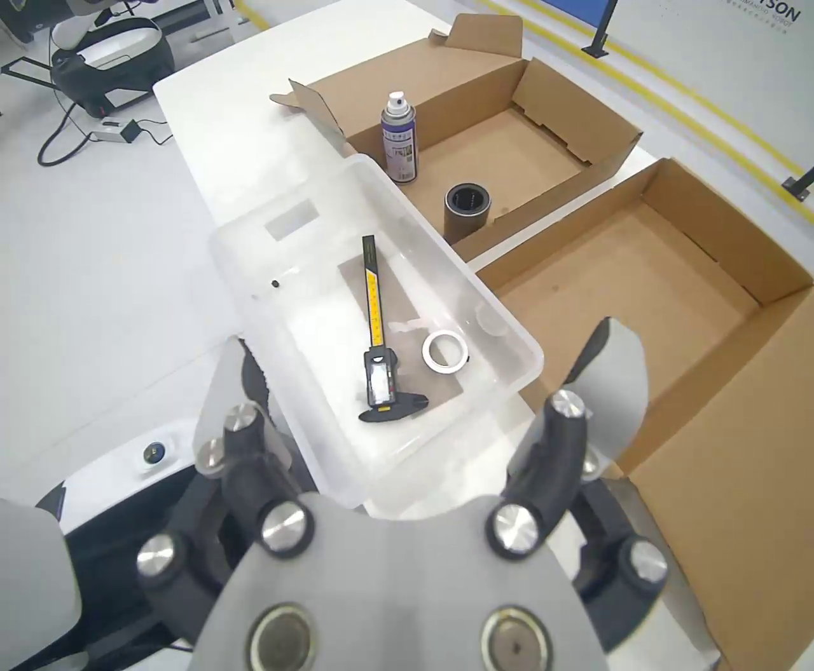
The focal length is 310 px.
The real-world length of the upright spray can comes to approximately 11.2 centimetres.
The upright spray can is roughly 4.2 centimetres across.
Edge to edge, the black cylinder spans 4.8 centimetres.
The estimated depth of the upright spray can from the camera is 37.0 centimetres.
